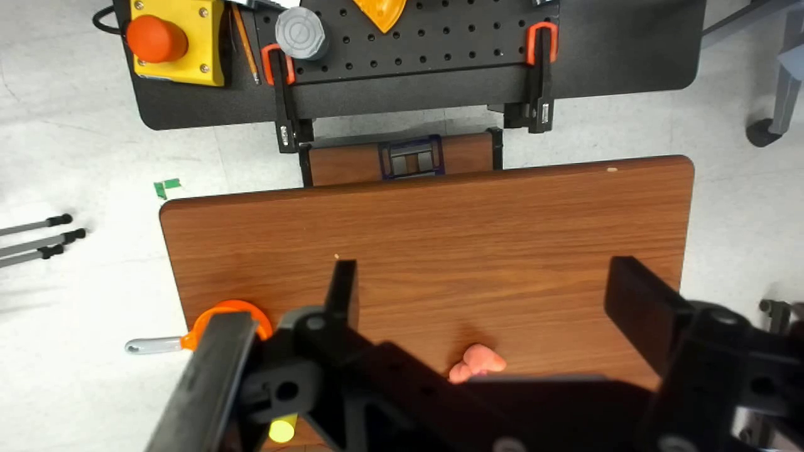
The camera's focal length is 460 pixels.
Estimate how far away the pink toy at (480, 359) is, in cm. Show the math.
Real span ≈ 6.3 cm
Edge pixels: (450, 368), (498, 355)
Apparent span = √((498 - 450)² + (368 - 355)²) = 50 px
Depth = focal length × real span / apparent span = 460 × 6.3 / 50 = 58.0 cm
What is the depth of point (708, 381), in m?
0.087
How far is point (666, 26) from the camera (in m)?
0.488
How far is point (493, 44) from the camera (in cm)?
47.7
